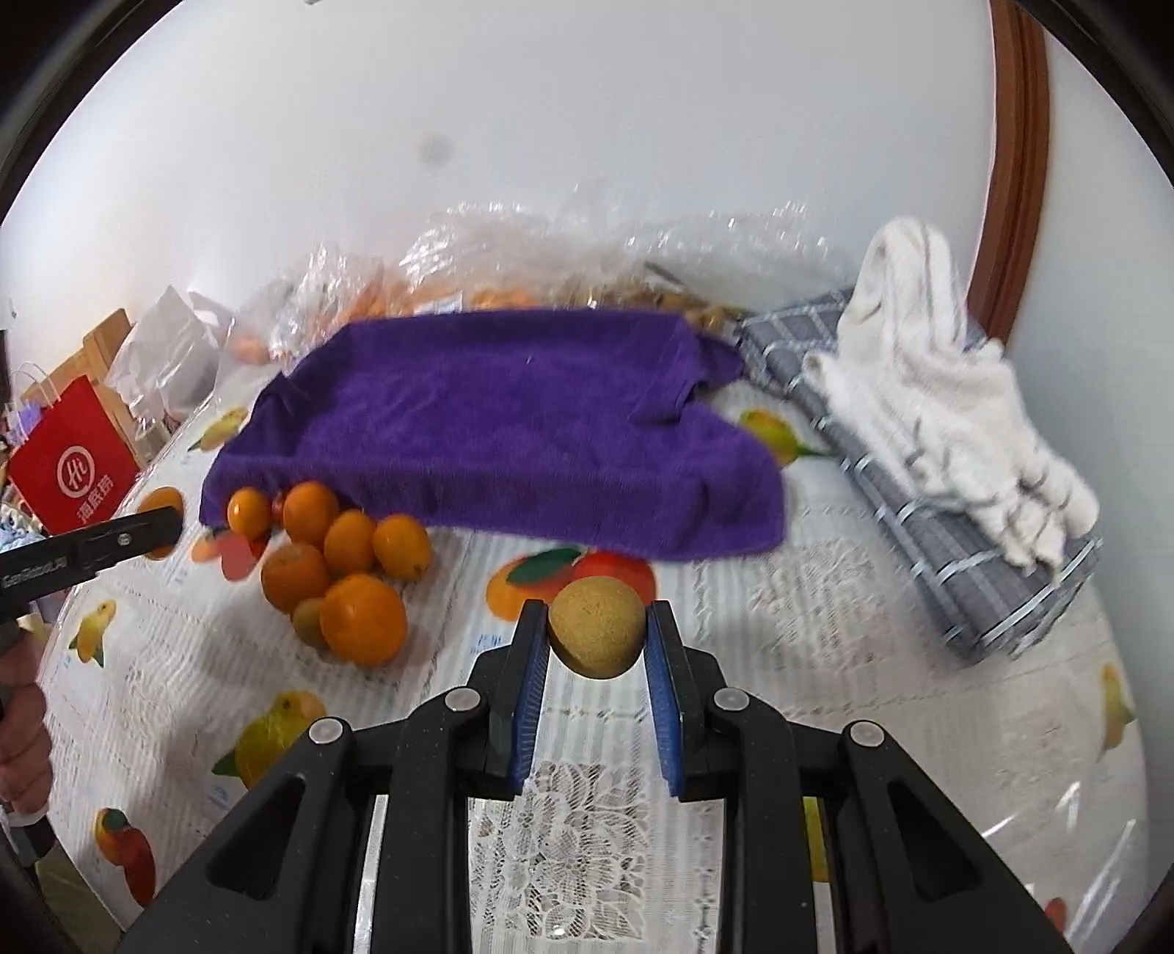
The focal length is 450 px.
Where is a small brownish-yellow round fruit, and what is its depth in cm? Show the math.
Position in the image: (595, 635)
Opposite edges: (590, 678), (602, 574)
Span in pixels = sqrt((602 - 590)^2 + (678 - 574)^2) = 105 px
Physical span: about 2.7 cm
Depth = focal length * physical span / span in pixels = 450 * 2.7 / 105 = 11.6 cm
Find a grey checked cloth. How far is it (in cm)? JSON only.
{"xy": [954, 544], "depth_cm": 19.1}
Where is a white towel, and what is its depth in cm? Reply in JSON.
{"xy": [946, 381], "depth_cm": 20.5}
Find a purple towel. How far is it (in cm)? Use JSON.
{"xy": [498, 425], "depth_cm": 30.1}
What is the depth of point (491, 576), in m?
0.22
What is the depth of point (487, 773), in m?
0.06
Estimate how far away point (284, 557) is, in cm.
19.4
